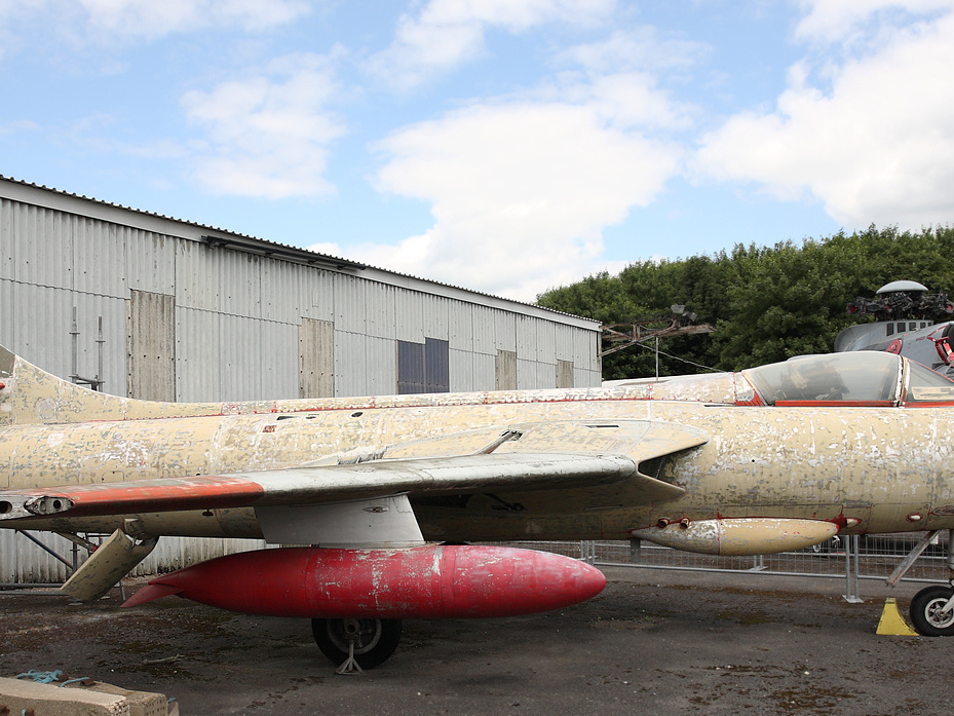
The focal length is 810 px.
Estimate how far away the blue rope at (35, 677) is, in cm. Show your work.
Edges: (14, 676), (59, 675)
Physical span ≈ 35.3 cm
Span in pixels = √((59 − 14)² + (676 − 675)²) = 45 px
Distance from the camera = focal length × physical span / span in pixels = 810 × 35.3 / 45 = 635.4 cm
